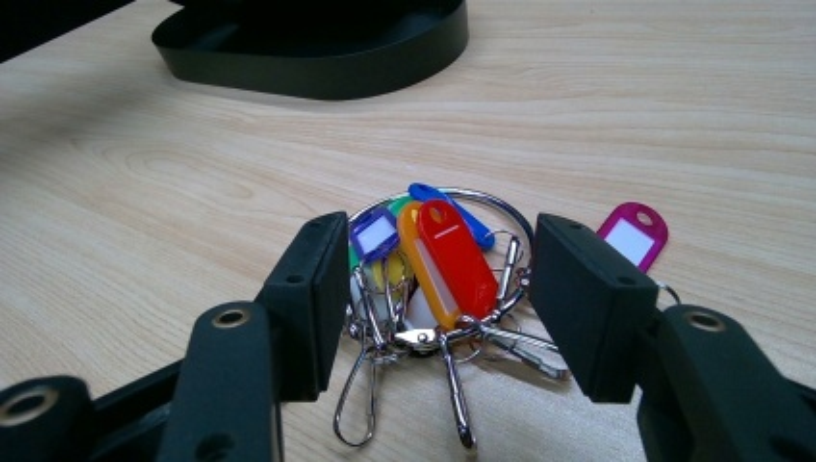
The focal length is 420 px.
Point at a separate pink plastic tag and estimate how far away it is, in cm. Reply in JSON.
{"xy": [634, 230], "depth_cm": 15.5}
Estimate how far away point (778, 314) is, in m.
0.132
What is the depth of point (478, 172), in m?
0.205
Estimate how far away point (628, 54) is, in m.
0.256
